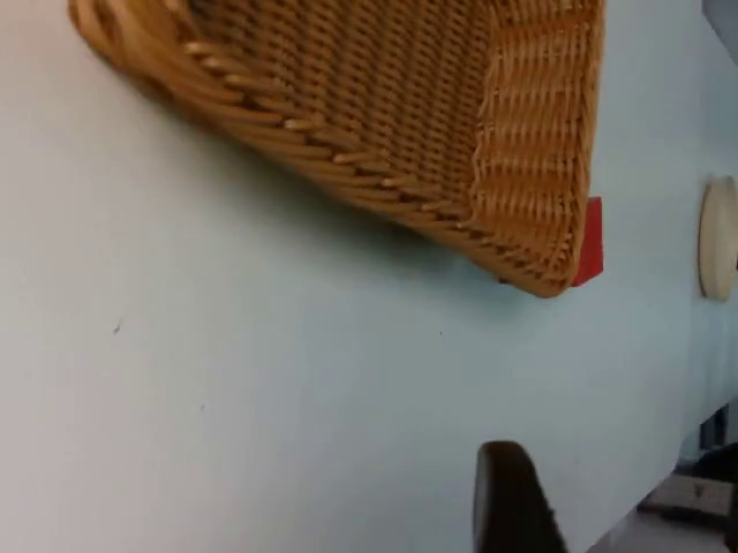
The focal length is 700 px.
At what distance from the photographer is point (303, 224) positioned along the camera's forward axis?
0.302m

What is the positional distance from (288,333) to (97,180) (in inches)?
4.02

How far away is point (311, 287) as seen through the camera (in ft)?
1.008

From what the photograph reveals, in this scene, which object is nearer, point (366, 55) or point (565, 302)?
point (366, 55)

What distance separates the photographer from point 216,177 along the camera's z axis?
264 mm

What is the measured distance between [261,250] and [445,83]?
0.150m

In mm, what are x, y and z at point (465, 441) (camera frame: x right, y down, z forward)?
(54, 90, 419)

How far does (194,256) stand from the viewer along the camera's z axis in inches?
10.10

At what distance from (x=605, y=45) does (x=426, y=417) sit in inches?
14.77

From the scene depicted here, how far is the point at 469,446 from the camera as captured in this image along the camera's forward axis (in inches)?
16.64

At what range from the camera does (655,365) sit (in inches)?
28.56

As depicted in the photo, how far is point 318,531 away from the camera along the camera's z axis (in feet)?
1.034

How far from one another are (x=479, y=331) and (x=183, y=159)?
23.1 cm

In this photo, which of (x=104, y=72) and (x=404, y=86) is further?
(x=404, y=86)

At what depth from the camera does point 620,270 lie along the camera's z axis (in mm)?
632

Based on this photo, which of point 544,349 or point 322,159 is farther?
point 544,349

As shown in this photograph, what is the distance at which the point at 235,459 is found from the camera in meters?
0.275

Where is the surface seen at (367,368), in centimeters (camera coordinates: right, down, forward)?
(-0.3, 3.8, 34.0)

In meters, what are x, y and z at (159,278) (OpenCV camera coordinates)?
(-0.074, -0.004, 0.245)

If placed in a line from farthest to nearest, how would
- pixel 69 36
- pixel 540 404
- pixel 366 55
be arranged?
1. pixel 540 404
2. pixel 366 55
3. pixel 69 36

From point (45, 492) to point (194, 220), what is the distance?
0.333 feet

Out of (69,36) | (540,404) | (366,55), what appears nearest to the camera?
(69,36)

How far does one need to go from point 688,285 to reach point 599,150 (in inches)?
12.65
